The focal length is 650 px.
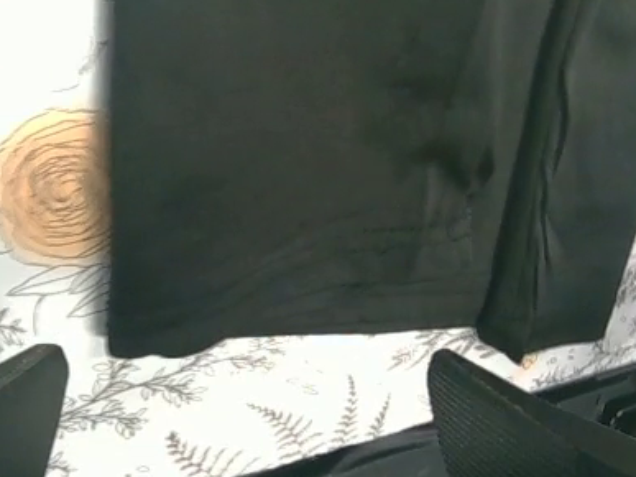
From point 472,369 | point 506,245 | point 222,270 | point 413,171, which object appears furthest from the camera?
point 506,245

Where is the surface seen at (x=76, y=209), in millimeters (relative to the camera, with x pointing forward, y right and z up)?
(155, -60, 7)

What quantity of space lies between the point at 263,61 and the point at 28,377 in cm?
9.7

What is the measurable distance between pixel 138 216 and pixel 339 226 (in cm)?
6.7

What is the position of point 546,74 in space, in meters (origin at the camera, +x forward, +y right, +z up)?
(0.228, 0.076, 0.054)

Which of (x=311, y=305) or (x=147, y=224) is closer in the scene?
(x=147, y=224)

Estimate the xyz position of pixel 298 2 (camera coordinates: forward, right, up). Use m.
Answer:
(0.168, -0.005, 0.059)

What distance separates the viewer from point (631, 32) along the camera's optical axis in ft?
0.815

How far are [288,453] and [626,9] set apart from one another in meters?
0.199

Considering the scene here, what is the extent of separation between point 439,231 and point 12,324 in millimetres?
144

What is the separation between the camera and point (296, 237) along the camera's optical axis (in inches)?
7.81

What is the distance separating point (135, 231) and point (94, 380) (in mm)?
48

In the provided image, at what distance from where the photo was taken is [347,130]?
0.630 ft

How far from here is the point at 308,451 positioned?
247 mm

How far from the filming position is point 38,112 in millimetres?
141

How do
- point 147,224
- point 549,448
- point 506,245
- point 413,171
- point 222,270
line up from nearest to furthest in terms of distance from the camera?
point 549,448 < point 147,224 < point 222,270 < point 413,171 < point 506,245

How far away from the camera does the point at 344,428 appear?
0.832 ft

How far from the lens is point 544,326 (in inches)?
11.24

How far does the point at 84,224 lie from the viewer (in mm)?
158

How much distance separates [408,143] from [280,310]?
6.6 cm

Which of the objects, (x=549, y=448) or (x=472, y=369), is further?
(x=472, y=369)

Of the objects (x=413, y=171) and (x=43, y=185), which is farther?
(x=413, y=171)

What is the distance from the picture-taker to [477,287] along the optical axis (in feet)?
0.845
